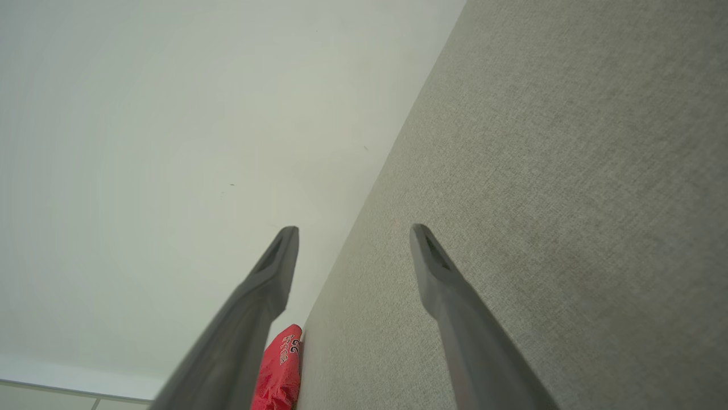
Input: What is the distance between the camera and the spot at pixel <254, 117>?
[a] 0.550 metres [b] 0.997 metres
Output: [a] 0.550 metres
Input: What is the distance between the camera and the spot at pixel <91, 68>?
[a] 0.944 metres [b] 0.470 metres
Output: [b] 0.470 metres
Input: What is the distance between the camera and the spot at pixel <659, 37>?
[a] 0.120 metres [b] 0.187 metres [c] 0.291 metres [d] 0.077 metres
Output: [a] 0.120 metres
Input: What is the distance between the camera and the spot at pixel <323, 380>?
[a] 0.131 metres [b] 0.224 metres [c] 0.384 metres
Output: [c] 0.384 metres
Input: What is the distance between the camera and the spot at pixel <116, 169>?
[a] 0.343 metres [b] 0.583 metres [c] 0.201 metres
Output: [b] 0.583 metres
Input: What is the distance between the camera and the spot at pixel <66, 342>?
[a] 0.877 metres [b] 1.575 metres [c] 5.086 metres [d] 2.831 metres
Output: [a] 0.877 metres
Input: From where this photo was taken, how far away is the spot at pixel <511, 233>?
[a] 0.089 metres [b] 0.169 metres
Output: [b] 0.169 metres
